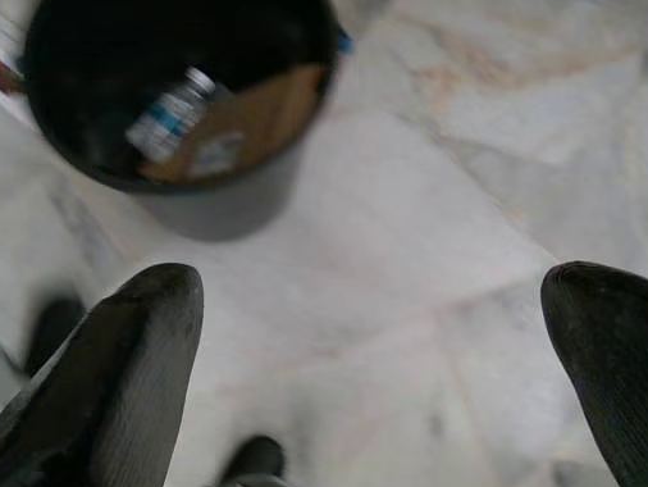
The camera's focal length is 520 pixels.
i need the depth for point <140, 253>
A: 0.356 meters
B: 0.981 meters
C: 0.700 meters
D: 0.499 meters
-> C
Between point <5, 77> and point <570, 78>, what's the distance?
A: 0.468 meters
B: 1.489 meters
C: 0.835 meters
-> C
From where this photo was taken, how far away is point <570, 78>?
A: 0.396 meters
B: 0.787 meters
-> B
Estimate the camera's range to point <459, 206>.
A: 0.481 meters
B: 0.735 meters
-> B
Point <630, 146> is how far from the camera?
A: 1.235 meters
B: 0.766 meters
-> B
